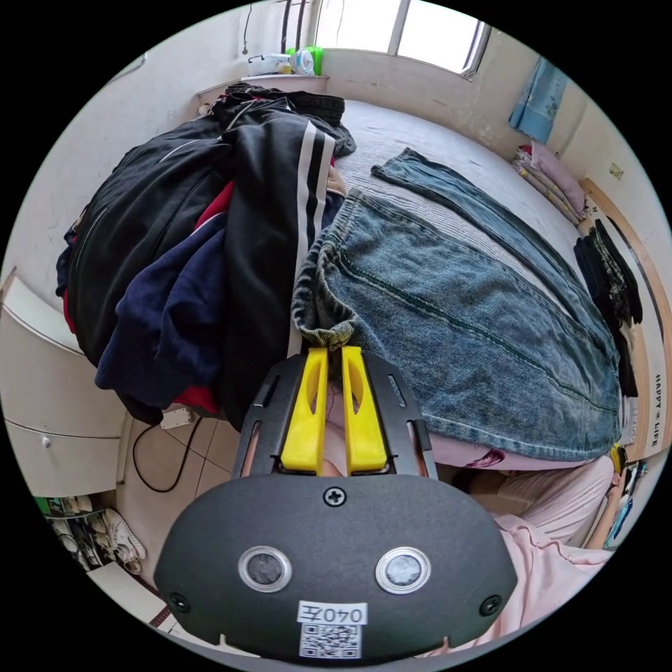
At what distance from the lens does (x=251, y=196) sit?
14.8 cm

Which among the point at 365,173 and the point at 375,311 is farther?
the point at 365,173

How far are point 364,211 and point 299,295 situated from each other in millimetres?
157

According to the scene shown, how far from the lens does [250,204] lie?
149 mm

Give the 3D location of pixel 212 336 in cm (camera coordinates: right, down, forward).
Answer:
(-10.6, -0.5, 14.6)

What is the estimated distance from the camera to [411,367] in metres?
0.189

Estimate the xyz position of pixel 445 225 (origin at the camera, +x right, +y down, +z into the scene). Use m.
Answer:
(0.183, -0.198, 0.271)

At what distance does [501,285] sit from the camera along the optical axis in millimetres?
225

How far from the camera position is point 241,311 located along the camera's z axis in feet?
0.484

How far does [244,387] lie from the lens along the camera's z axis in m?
0.164

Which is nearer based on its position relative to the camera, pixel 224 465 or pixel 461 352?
pixel 461 352

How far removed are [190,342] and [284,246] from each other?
10.9 centimetres

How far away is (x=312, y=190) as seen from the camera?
0.158 meters

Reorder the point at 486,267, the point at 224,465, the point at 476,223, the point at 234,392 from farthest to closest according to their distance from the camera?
the point at 224,465, the point at 476,223, the point at 486,267, the point at 234,392

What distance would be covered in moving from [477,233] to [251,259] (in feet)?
1.250

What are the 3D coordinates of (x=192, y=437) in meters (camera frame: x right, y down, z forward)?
(-0.569, 0.370, 0.592)

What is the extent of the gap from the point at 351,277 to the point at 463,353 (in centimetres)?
15.0

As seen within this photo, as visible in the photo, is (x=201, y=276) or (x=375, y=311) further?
(x=375, y=311)

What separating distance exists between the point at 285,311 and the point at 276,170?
0.141 meters

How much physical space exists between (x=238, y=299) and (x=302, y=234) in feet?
0.259

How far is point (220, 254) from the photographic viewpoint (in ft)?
0.466

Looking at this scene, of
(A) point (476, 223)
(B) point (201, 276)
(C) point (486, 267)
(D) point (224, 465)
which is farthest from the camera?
(D) point (224, 465)

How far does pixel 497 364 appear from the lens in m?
0.193
